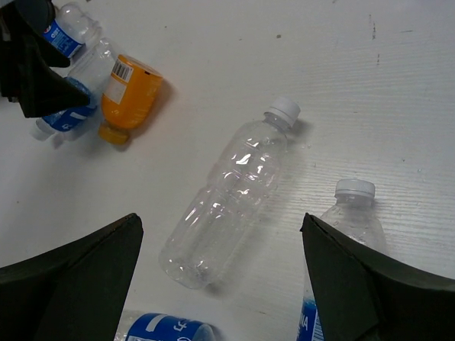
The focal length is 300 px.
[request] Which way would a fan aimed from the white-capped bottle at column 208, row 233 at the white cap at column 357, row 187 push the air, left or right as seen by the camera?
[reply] right
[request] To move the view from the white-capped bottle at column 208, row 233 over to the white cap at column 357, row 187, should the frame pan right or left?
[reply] right
